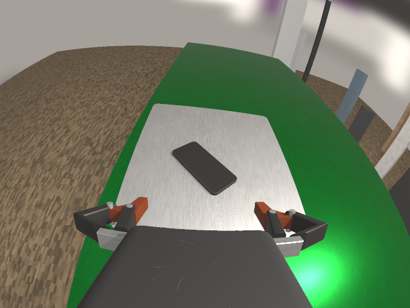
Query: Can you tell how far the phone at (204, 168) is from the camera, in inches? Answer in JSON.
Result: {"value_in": 15.2}
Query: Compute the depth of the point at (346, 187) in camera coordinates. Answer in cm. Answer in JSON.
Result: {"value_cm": 41.0}
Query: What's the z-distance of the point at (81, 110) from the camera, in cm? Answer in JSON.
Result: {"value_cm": 170.2}
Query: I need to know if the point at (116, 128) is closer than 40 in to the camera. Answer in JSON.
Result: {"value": false}
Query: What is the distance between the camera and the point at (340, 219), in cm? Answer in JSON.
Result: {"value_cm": 33.5}
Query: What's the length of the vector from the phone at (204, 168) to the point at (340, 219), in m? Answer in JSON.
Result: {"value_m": 0.334}
